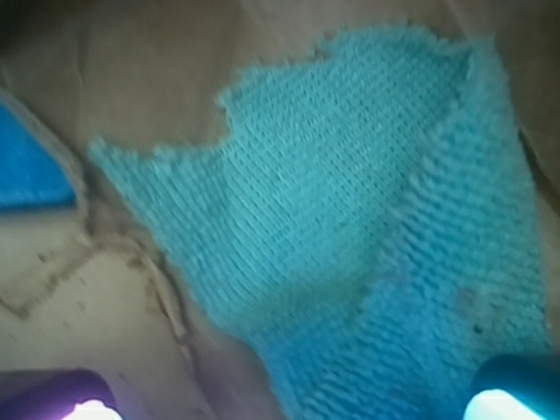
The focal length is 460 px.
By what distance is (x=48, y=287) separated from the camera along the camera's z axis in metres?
0.096

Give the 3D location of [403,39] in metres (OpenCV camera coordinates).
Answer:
(0.024, -0.033, 0.089)

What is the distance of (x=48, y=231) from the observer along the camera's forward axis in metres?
0.098

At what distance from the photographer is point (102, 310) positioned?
98 mm

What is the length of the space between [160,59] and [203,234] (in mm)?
37

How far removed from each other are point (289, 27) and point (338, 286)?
0.055 m

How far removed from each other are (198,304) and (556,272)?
68 mm

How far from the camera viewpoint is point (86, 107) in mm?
88

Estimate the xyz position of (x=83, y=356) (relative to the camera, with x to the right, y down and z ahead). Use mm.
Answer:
(-42, 31, 96)

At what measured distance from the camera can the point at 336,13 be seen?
0.094 metres

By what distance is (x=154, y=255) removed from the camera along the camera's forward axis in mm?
90

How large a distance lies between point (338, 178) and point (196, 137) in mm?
30

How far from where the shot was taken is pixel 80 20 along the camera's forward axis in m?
0.091

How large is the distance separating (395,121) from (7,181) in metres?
0.074

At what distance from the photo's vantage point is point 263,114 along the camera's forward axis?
0.099 meters

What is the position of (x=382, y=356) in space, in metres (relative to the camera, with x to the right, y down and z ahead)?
(0.019, 0.027, 0.083)

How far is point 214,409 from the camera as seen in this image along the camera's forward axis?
0.309ft

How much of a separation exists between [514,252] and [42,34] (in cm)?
9.3
